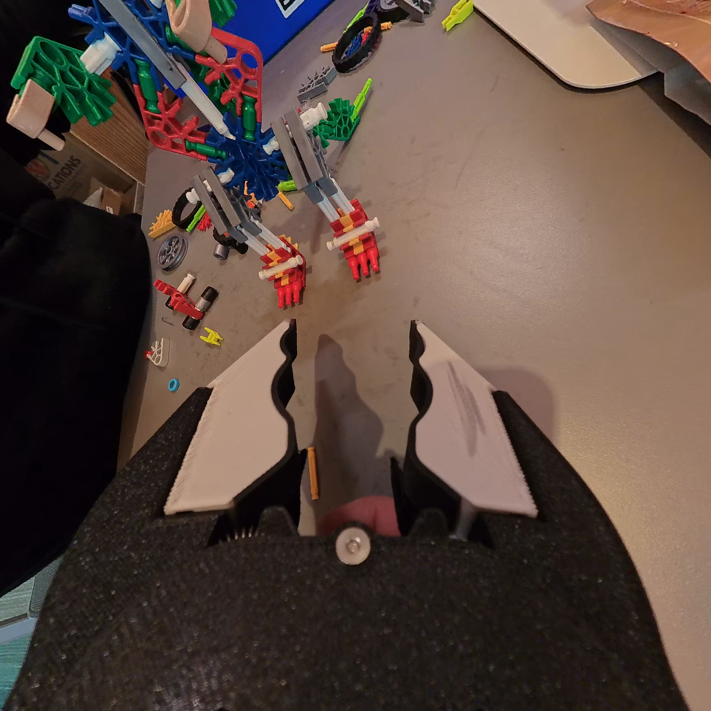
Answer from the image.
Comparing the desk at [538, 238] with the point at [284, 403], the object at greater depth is the desk at [538, 238].
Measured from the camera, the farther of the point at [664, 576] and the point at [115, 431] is the point at [115, 431].
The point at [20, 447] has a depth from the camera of 19 centimeters.
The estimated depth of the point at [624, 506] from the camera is 10 centimeters.
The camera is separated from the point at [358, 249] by 18 centimeters.
